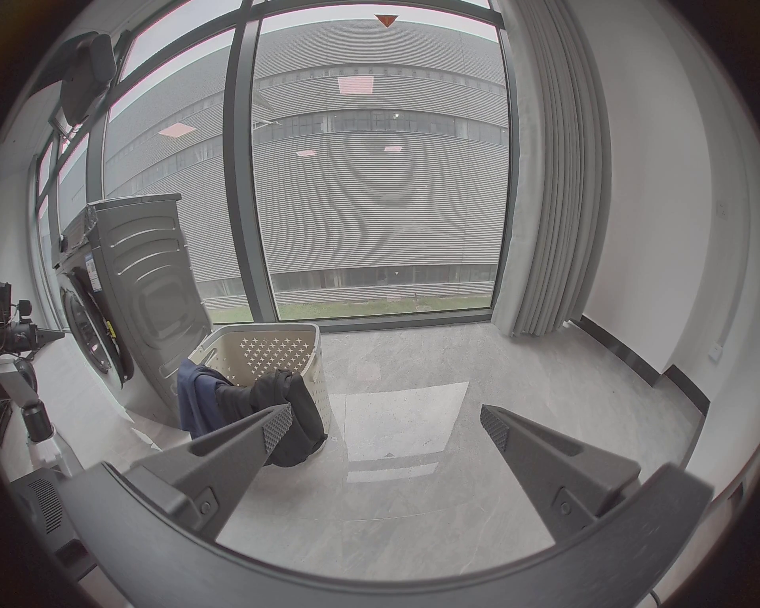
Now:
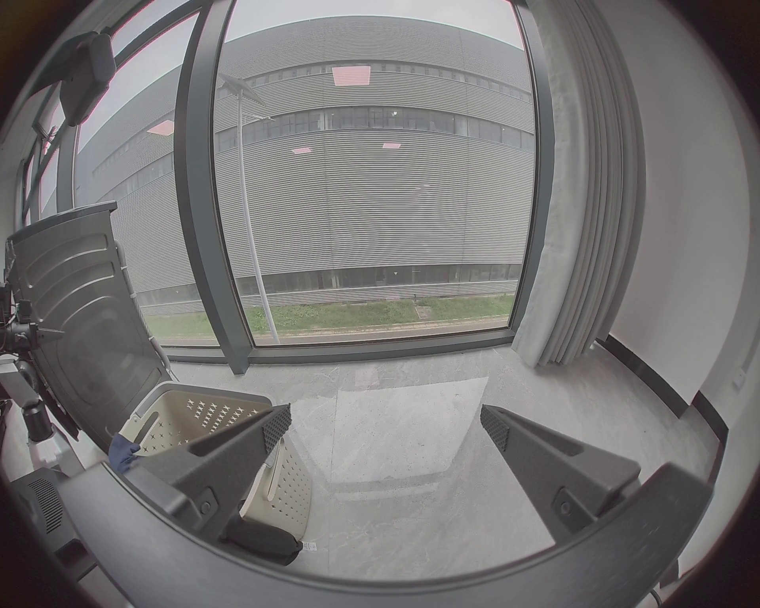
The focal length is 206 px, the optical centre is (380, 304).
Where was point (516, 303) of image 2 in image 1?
[495, 286]
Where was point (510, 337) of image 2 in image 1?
[490, 314]
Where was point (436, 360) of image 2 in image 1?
[427, 330]
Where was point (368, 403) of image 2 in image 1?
[373, 359]
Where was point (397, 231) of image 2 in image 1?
[395, 227]
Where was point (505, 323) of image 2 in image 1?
[487, 305]
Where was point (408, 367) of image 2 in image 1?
[405, 335]
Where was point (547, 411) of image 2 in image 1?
[519, 368]
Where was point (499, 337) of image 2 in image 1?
[481, 314]
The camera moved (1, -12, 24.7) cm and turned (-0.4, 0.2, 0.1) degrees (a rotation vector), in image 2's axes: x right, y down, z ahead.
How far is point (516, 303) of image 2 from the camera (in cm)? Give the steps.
Same point in image 1: (495, 286)
Lens distortion: too large to triangulate
Depth by eye ≈ 101.3 cm
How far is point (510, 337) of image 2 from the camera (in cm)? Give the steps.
Same point in image 1: (490, 314)
Lens distortion: too large to triangulate
Depth by eye ≈ 101.9 cm
